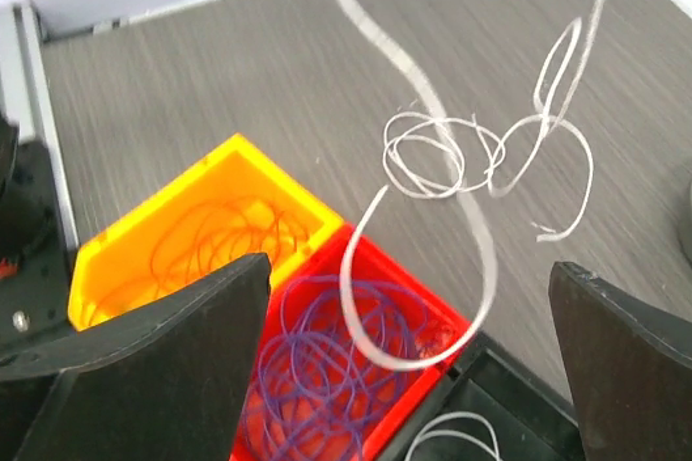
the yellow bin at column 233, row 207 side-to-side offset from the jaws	left 15.0 centimeters
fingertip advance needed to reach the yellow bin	19.1 centimeters
